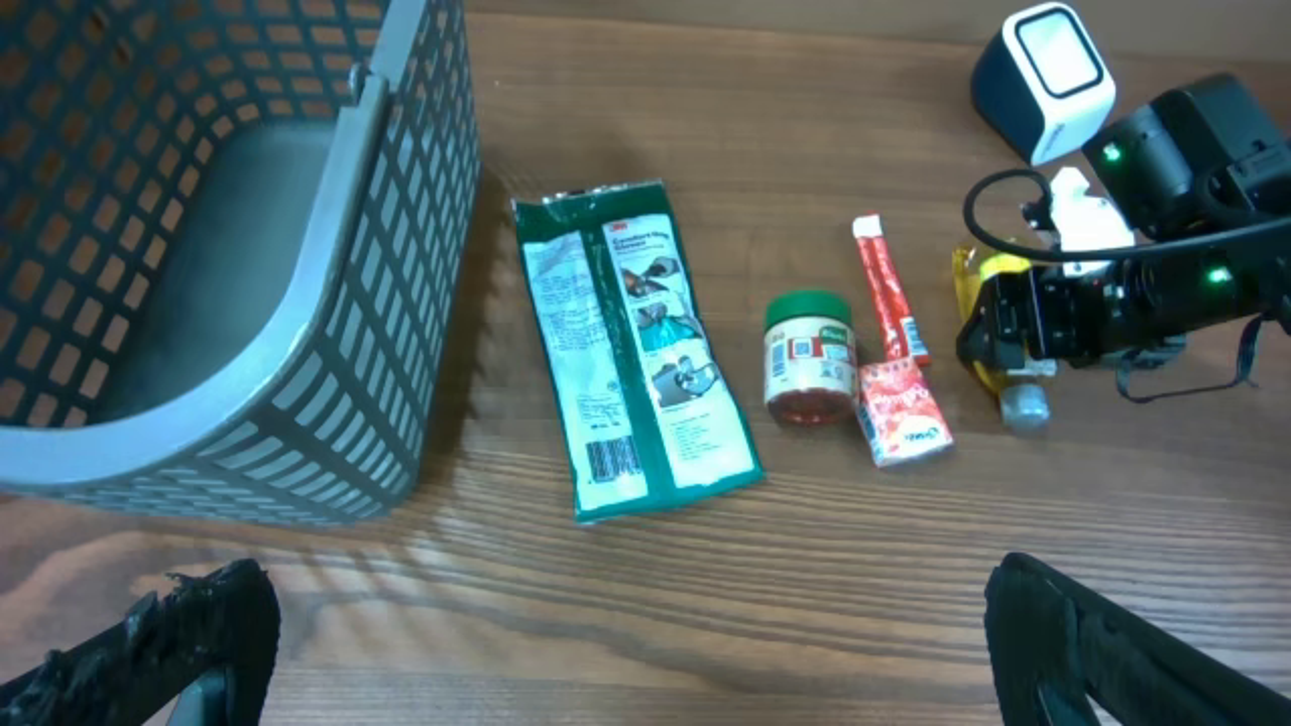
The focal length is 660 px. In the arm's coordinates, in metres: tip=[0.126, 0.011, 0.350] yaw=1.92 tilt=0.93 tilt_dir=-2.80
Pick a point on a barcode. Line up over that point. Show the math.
Barcode: at (612, 454)
Spot straight below the gripper: (630, 675)
Gap right in the picture ≈ -0.017 m
Gap up in the picture ≈ 0.144 m
Picture right, in the arm's axes = (cos(yaw), sin(yaw)) = (cos(1.92), sin(1.92)) = (-0.342, 0.940)
Picture up, in the arm's axes = (-sin(yaw), cos(yaw)) = (-0.940, -0.342)
Move = gap right × picture right + gap up × picture up = -0.017 × (-0.342, 0.940) + 0.144 × (-0.940, -0.342) = (-0.130, -0.065) m
Target = tip + move = (0.126, 0.011) + (-0.130, -0.065) = (-0.004, -0.054) m
Length of the move = √((-0.130)² + (-0.065)²) = 0.145 m
Lined up already (within 0.02 m)? 0.145 ≥ 0.02, so no
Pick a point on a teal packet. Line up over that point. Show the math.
Teal packet: at (652, 420)
Spot straight below the gripper: (630, 675)
Gap right in the picture ≈ 0.013 m
Gap up in the picture ≈ 0.172 m
Picture right, in the arm's axes = (cos(yaw), sin(yaw)) = (cos(1.92), sin(1.92)) = (-0.342, 0.940)
Picture up, in the arm's axes = (-sin(yaw), cos(yaw)) = (-0.940, -0.342)
Move = gap right × picture right + gap up × picture up = 0.013 × (-0.342, 0.940) + 0.172 × (-0.940, -0.342) = (-0.166, -0.047) m
Target = tip + move = (0.126, 0.011) + (-0.166, -0.047) = (-0.040, -0.036) m
Length of the move = √((-0.166)² + (-0.047)²) = 0.173 m
Lined up already (within 0.02 m)? 0.173 ≥ 0.02, so no
